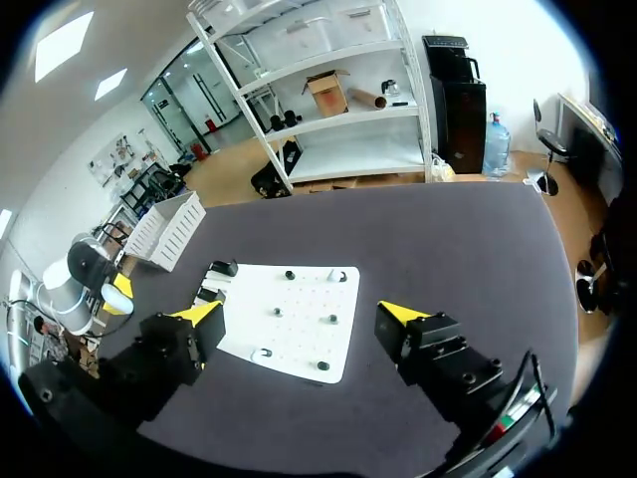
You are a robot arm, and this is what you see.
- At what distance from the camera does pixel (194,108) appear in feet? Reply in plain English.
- It's roughly 10.5 ft from the lens.
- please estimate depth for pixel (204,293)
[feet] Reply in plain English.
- Roughly 1.1 ft.
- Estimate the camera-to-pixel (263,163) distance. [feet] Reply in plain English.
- About 8.1 ft.
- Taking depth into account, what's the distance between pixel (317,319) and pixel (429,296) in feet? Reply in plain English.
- That's roughly 0.5 ft.
